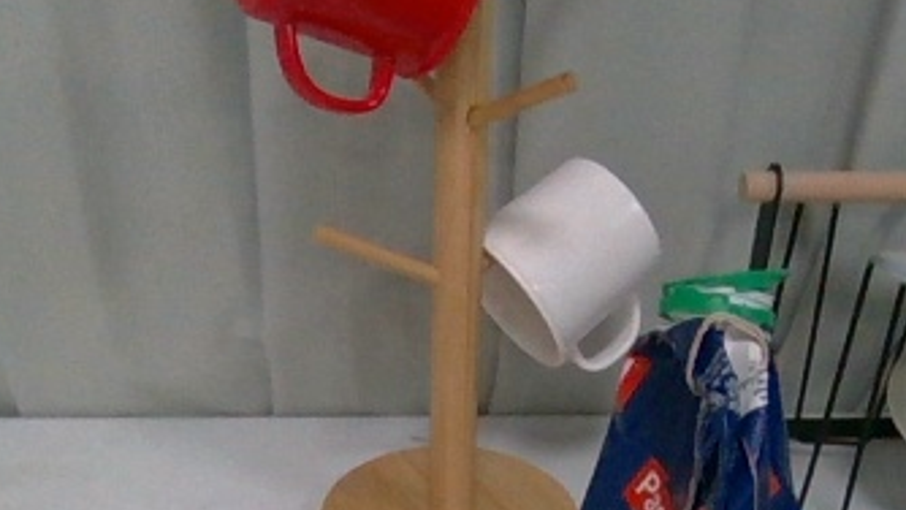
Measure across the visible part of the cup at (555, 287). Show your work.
Actual size ≈ 8.0 cm
Endpoints: (507, 336), (639, 204)
Size in the image = √((639 - 507)² + (336 - 204)²) = 187 px
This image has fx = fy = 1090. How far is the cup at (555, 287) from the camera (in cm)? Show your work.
Depth = focal length · actual size / size in the image = 1090 · 8.0 / 187 = 46.6 cm
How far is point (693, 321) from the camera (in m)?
0.279
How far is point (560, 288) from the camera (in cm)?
44.6
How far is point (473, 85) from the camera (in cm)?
40.2
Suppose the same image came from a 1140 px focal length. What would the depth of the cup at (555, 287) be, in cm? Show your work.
Depth = focal length · actual size / size in the image = 1140 · 8.0 / 187 = 48.8 cm
